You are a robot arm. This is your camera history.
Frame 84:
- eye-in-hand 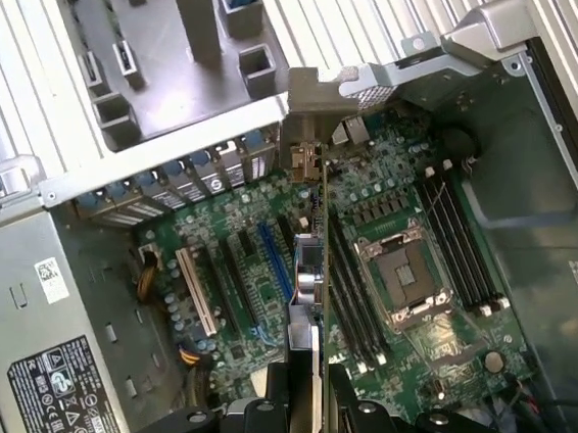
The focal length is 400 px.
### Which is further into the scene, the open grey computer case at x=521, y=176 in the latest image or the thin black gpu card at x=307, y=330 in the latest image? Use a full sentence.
Between the open grey computer case at x=521, y=176 in the latest image and the thin black gpu card at x=307, y=330 in the latest image, the one lying at greater depth is the open grey computer case.

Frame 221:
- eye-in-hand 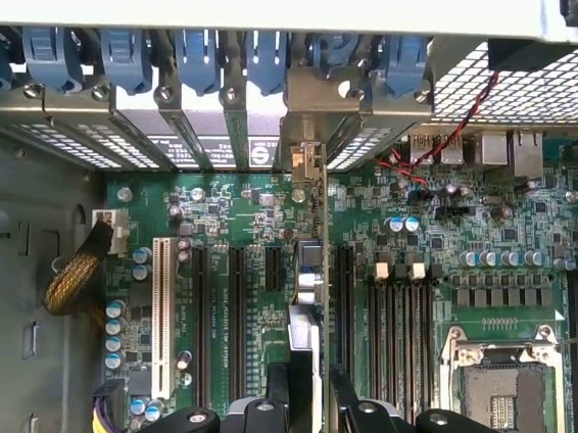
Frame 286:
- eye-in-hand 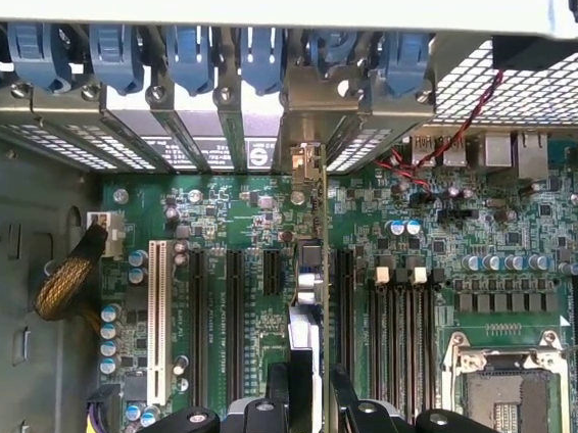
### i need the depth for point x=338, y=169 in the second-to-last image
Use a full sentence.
The range from the camera to point x=338, y=169 in the second-to-last image is 9.0 inches.

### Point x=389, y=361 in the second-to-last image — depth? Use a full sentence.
Seen from the camera, point x=389, y=361 in the second-to-last image lies at a depth of 9.2 inches.

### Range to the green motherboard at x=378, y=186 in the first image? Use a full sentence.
Seen from the camera, the green motherboard at x=378, y=186 in the first image lies at a depth of 15.9 inches.

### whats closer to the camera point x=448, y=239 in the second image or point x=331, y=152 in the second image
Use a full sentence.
In the depth comparison of point x=448, y=239 in the second image and point x=331, y=152 in the second image, the closer one is point x=331, y=152 in the second image.

